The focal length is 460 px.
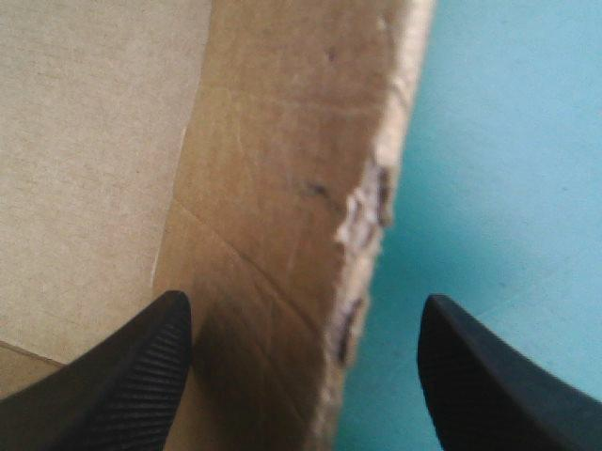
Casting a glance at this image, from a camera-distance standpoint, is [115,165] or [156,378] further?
[115,165]

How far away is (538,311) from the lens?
6.61 inches

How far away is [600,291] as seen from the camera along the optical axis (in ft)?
0.534

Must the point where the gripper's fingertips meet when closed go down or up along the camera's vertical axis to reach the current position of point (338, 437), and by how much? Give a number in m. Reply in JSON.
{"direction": "down", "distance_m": 0.062}

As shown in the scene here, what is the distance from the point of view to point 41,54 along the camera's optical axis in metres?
0.194

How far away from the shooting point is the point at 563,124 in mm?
162

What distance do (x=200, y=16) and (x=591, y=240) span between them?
0.163 metres

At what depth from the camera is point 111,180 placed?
0.626 feet

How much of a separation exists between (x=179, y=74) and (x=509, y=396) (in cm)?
15.7

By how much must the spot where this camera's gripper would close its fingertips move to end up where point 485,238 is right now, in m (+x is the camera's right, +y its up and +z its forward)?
(0.066, 0.020, 0.048)

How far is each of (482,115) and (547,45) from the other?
3.1cm

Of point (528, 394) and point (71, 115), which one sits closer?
point (528, 394)

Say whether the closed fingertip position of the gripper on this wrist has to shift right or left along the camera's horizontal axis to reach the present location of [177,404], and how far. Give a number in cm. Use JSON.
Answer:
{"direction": "left", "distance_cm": 3.1}

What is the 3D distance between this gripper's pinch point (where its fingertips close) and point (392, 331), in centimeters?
6.9

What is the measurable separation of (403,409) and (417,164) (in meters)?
0.094

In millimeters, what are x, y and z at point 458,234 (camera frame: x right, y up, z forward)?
(58, -11, 172)

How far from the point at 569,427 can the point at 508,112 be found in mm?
124

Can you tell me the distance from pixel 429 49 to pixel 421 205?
57 mm

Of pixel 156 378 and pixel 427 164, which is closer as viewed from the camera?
pixel 156 378

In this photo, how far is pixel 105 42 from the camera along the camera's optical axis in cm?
18.8

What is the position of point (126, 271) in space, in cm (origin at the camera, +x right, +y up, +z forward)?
(-7.1, -2.8, 19.2)

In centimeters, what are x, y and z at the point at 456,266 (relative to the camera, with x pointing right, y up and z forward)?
(5.8, -2.3, 17.3)

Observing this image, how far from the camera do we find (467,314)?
0.351 ft

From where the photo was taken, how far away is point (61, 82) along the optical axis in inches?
7.59

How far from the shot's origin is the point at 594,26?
6.25 inches
